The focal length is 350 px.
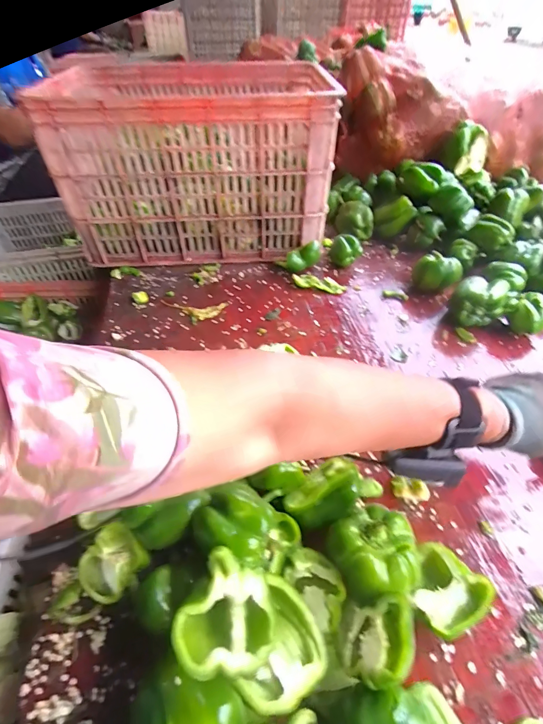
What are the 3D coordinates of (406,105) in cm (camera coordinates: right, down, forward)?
(31.5, -59.8, 82.3)

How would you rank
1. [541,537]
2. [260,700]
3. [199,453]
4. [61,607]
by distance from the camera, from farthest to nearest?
1. [541,537]
2. [61,607]
3. [260,700]
4. [199,453]

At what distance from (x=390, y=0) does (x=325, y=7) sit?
17.42 inches

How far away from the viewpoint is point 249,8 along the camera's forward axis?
155.6 cm

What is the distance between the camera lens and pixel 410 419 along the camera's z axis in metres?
0.267

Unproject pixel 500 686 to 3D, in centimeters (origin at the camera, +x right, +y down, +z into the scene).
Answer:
(19.1, 27.0, 29.4)

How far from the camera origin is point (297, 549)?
1.078ft

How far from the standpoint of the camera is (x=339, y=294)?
2.145 ft

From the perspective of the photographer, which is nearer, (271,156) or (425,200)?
(271,156)

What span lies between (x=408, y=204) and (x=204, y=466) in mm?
715

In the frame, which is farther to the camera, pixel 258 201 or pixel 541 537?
pixel 258 201

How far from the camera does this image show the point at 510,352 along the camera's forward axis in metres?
0.575

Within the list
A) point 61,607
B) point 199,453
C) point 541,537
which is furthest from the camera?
point 541,537

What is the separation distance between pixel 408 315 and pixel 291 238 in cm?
27.1

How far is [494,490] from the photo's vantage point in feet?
1.333

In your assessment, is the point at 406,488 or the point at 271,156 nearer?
the point at 406,488

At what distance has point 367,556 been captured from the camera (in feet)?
0.977

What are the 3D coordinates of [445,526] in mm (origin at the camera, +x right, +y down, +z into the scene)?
(188, 177, 381)

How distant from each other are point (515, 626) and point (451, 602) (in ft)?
0.235

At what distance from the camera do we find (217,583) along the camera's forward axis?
0.867 ft

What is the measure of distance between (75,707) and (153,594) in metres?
0.104

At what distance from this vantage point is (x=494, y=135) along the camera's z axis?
840mm

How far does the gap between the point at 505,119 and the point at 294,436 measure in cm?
99.2
